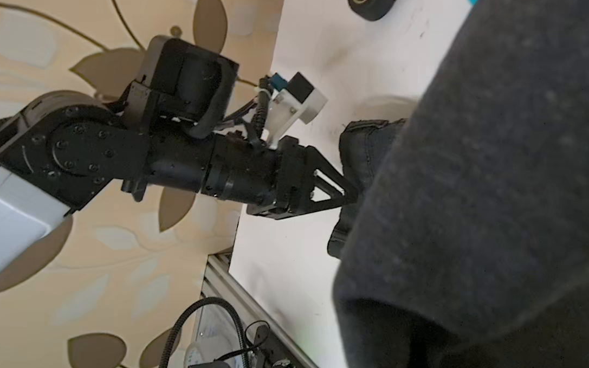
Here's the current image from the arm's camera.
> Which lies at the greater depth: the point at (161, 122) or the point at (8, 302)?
The point at (8, 302)
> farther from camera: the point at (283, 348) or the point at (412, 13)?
The point at (283, 348)
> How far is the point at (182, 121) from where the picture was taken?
~327 millimeters
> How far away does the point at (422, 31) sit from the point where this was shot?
~380 millimeters
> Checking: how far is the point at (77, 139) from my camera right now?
~301 millimeters
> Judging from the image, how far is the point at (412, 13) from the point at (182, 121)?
~270 millimeters
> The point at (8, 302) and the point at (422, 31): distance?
~661 millimeters
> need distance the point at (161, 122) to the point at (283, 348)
~357 millimeters
